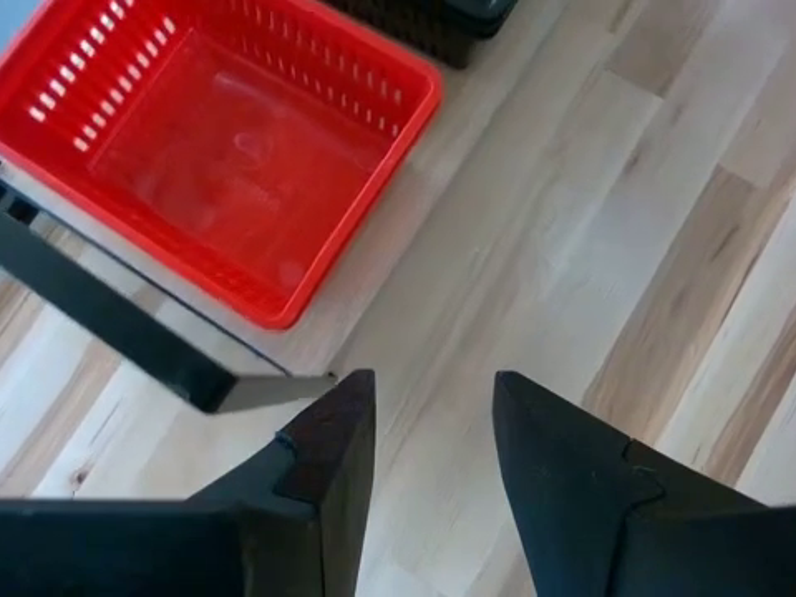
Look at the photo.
Is the red basket at 216,118 to the gripper's left or to its right?

left

Up or down, in the image from the gripper's camera, to point the fingers at the red basket at 216,118?

up

How far is the black basket at 441,25 beyond where the jaws currently end, along the gripper axis? A rough figure will do.

19 cm

What is the remaining forward travel for the fingers to reach the red basket at 216,118? A rough figure will do.

18 cm

